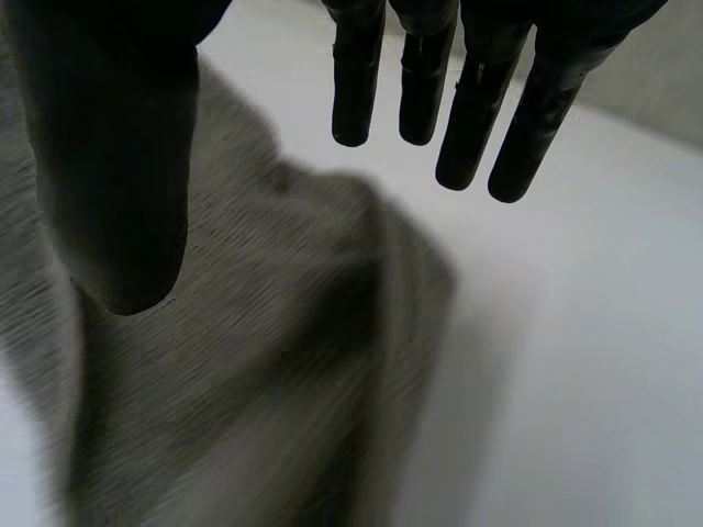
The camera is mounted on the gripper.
Looking at this photo, what's the depth of pixel x=620, y=53? 21.0in.
distance camera pixel x=666, y=125 21.3in.
camera to pixel x=588, y=108 distance pls 22.3in.
Is pixel x=691, y=190 in excess of 10in from the lens? Yes or no? Yes.
Does the gap between the lens and pixel x=529, y=59 exceed 10in? Yes or no? Yes.
